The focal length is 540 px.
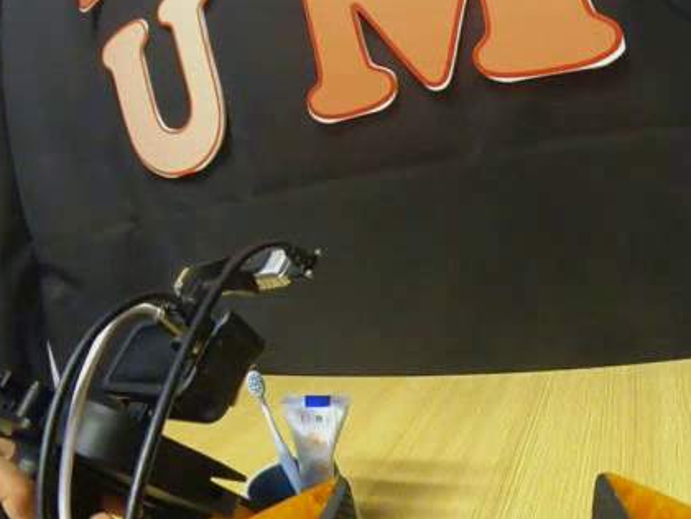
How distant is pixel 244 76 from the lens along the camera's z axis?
2.195 ft

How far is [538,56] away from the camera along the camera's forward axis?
45.6 cm

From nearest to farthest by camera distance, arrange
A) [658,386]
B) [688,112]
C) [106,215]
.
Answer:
[688,112] → [658,386] → [106,215]

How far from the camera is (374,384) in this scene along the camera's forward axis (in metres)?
0.75

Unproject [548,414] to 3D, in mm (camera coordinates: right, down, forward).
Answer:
(218, 197, 529)

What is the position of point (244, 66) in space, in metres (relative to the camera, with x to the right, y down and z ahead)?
(-0.147, -0.290, 0.664)

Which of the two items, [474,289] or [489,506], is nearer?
[489,506]

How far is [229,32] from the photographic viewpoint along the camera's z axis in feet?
2.16

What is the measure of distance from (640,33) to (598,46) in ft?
0.15

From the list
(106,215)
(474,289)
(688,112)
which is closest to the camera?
(688,112)

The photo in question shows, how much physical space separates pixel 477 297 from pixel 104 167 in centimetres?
73.7

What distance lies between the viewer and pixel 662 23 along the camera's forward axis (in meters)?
0.38

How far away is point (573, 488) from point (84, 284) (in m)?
0.99

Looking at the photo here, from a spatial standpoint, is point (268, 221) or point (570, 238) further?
point (268, 221)

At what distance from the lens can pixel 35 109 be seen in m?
0.93

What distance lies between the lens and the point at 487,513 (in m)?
0.41

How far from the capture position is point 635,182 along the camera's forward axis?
0.46 meters

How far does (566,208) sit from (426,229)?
17.1cm

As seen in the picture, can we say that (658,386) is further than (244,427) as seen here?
No

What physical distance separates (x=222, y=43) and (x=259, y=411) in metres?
0.60

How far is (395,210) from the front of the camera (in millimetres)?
627

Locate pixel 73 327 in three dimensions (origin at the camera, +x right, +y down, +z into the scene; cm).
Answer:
(-62.4, 16.6, 107.2)

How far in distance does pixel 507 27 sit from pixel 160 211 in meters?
0.65
